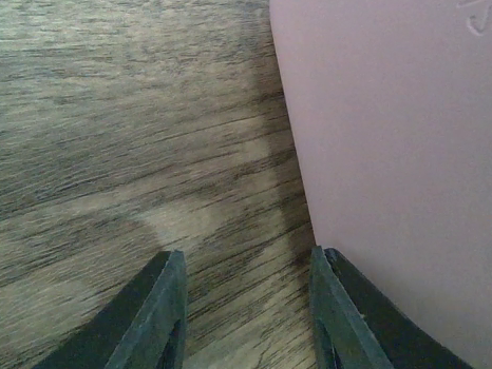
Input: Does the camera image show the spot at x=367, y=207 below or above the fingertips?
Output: In the camera image, the spot at x=367, y=207 is above the fingertips.
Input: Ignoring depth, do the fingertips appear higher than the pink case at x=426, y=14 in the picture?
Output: No.
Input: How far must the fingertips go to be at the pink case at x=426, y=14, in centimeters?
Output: The pink case at x=426, y=14 lies roughly 6.6 centimeters from the fingertips.
